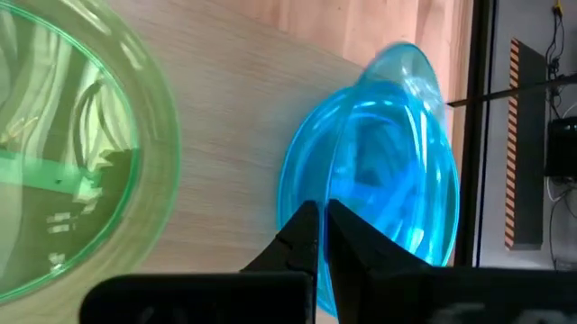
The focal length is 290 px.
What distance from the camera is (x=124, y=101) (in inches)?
5.41

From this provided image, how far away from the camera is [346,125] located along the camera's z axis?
188 millimetres

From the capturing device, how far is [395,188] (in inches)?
8.23

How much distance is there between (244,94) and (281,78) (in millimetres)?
26

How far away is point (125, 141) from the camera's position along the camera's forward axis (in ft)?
0.448

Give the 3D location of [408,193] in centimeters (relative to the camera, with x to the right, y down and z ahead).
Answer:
(8.2, 2.2, 21.2)

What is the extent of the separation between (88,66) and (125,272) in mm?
96

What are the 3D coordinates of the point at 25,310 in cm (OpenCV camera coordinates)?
(-10.9, 5.9, 11.8)

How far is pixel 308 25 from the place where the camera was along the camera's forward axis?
0.793 feet

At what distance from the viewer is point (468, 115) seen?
1.114ft

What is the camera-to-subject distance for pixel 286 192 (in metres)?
0.172

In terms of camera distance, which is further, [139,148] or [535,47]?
[535,47]

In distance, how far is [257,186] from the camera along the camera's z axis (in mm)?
167

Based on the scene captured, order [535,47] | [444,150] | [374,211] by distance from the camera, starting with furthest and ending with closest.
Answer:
[535,47] > [444,150] > [374,211]

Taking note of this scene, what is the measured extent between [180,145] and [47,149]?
0.053m

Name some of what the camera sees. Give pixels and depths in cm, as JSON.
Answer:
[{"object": "shelf", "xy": [233, 81], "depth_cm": 16.3}, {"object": "green plate", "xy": [62, 154], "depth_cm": 12.5}]

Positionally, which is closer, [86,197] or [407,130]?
[86,197]

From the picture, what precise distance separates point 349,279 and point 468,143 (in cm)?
32.6
